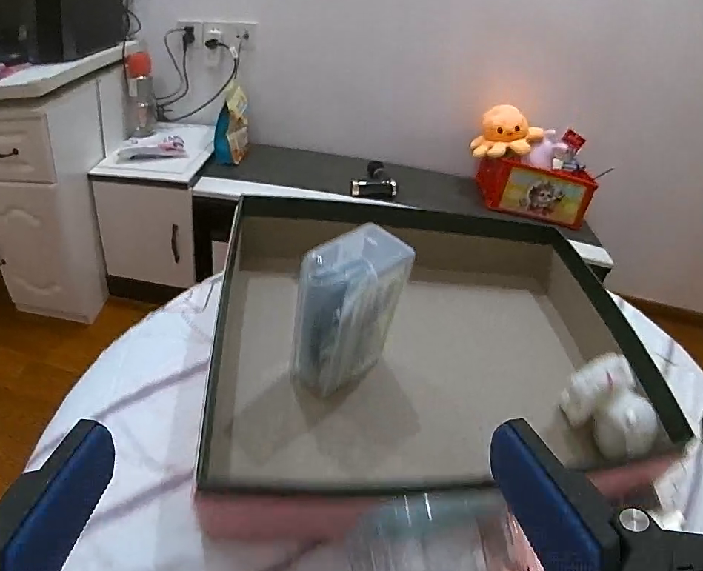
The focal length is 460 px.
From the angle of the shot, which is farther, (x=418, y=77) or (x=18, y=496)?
(x=418, y=77)

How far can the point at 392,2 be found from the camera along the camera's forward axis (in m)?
1.11

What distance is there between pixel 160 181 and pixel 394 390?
3.213 ft

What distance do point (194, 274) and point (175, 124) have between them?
49.3 cm

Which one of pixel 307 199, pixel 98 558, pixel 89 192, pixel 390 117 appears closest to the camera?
pixel 98 558

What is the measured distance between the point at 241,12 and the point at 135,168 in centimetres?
55.9

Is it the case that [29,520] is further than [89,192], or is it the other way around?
[89,192]

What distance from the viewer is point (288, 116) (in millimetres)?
1329

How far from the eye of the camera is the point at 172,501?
19.5cm

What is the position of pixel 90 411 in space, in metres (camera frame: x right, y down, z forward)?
(-0.150, 0.074, 0.226)

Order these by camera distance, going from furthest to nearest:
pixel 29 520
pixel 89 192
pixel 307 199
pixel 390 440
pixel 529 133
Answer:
pixel 529 133, pixel 89 192, pixel 307 199, pixel 390 440, pixel 29 520

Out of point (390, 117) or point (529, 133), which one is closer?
point (529, 133)

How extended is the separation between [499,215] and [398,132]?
39.9 centimetres

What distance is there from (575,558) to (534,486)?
0.02 meters

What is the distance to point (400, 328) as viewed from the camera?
0.32 meters

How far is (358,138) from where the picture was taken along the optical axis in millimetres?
1366

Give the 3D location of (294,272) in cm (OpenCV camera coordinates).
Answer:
(-4.4, -1.0, 35.5)

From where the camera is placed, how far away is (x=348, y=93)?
1283 mm

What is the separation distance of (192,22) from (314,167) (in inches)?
23.11

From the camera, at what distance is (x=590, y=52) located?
114.4 centimetres

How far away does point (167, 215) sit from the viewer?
1.12m

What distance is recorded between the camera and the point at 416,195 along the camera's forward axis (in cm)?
123.8

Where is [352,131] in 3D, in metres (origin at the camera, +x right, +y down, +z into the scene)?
(0.011, -0.473, 1.353)
